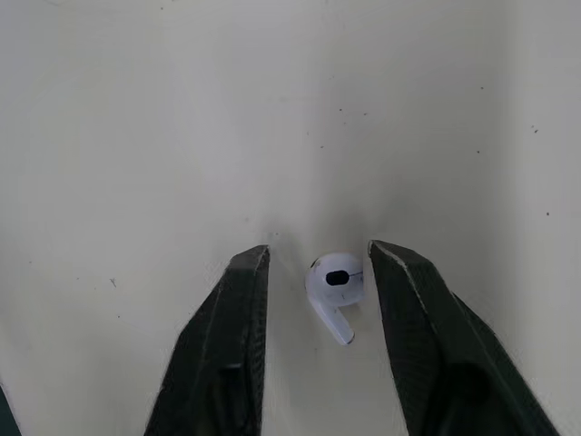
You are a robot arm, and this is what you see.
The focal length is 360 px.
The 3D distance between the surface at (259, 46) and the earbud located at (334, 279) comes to 7.0 centimeters.
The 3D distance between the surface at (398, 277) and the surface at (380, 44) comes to 6.3 centimeters.
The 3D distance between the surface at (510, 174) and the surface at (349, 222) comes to 4.9 centimeters.
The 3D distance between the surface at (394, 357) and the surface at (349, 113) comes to 6.5 centimeters.
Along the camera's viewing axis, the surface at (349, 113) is 10.0 centimeters out.
